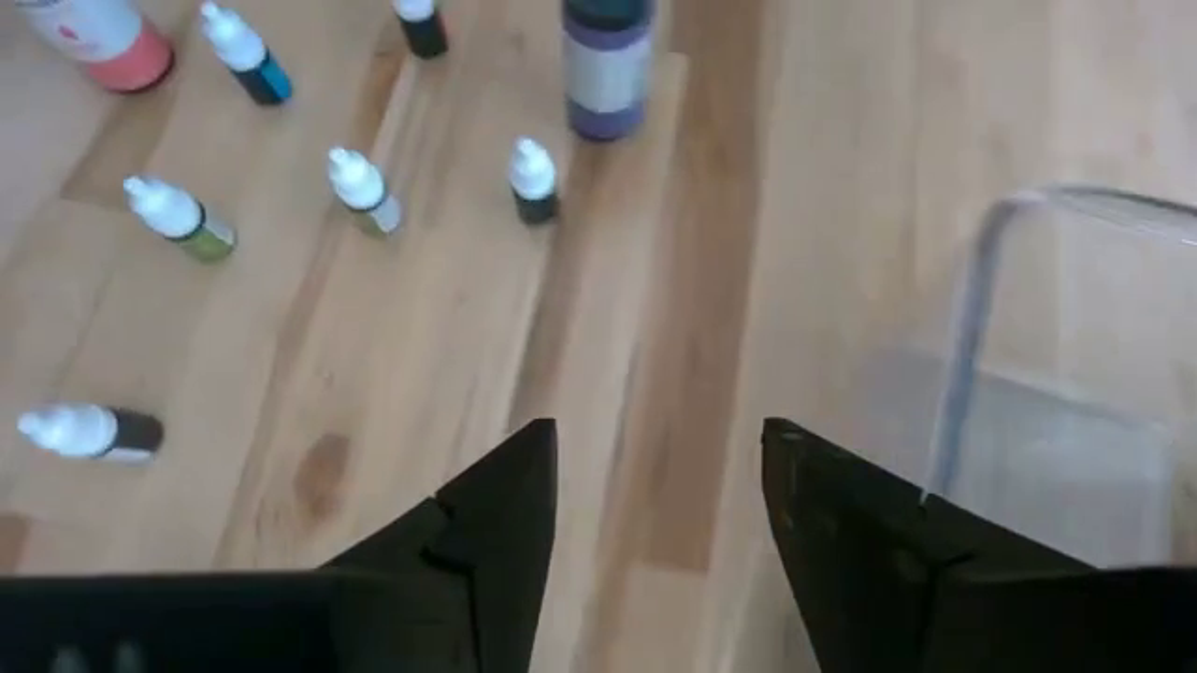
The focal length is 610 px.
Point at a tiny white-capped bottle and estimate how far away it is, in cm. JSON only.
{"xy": [356, 176], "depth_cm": 22.2}
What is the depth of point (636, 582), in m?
0.23
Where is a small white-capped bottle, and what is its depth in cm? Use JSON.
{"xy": [533, 171], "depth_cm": 22.6}
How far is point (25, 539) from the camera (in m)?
0.22
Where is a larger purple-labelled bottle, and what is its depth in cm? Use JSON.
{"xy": [612, 113], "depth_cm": 25.5}
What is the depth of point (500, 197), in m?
0.27
